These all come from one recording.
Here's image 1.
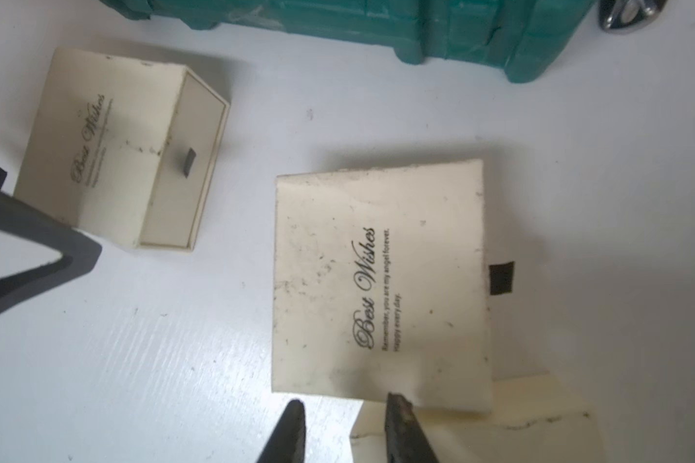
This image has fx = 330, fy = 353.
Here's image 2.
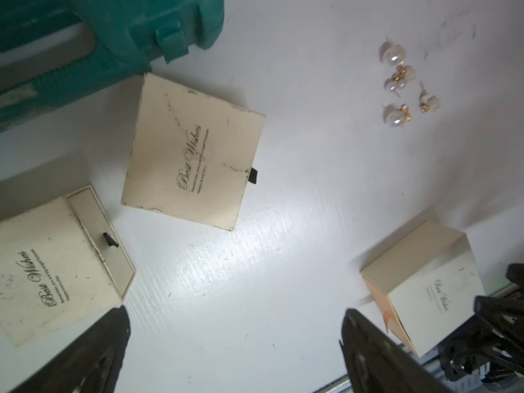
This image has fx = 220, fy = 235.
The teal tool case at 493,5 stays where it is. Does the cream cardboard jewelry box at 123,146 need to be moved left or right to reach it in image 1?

Right.

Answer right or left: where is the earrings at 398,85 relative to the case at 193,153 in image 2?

Right.

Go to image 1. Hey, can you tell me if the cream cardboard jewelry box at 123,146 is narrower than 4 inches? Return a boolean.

True

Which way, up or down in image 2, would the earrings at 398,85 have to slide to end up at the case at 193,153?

Down.

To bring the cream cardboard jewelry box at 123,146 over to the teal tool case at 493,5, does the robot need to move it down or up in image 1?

Up.

